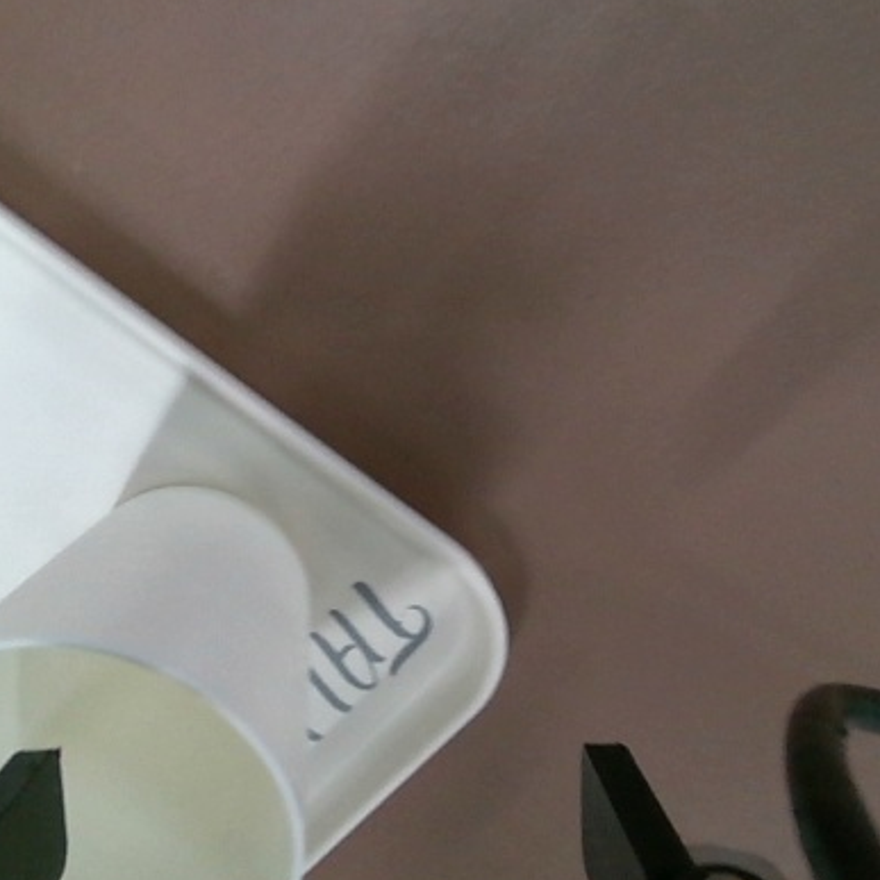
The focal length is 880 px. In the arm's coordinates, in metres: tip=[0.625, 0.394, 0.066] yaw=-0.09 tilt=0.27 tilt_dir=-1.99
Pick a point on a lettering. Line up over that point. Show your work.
Lettering: at (364, 653)
Going straight down, the gripper lands at: (322, 760)
Offset right in the image ~ 0.002 m
Offset up in the image ~ -0.020 m, after correcting for the viewing angle (in raw pixels, the point is above the landing spot)
Image right, in the arm's axes = (cos(yaw), sin(yaw)) = (cos(-0.09), sin(-0.09)) = (0.996, -0.090)
Image up, in the arm's axes = (-sin(yaw), cos(yaw)) = (0.090, 0.996)
Move = offset right * image right + offset up * image up = 0.002 * (0.996, -0.090) + (-0.020) * (0.090, 0.996) = (0.000, -0.020) m
Goal = tip + move = (0.625, 0.394) + (0.000, -0.020) = (0.625, 0.374) m
Length of the move = sqrt(0.000**2 + (-0.020)**2) = 0.02000 m
Lined up already (within 0.02 m)? 0.02000 >= 0.02, so no
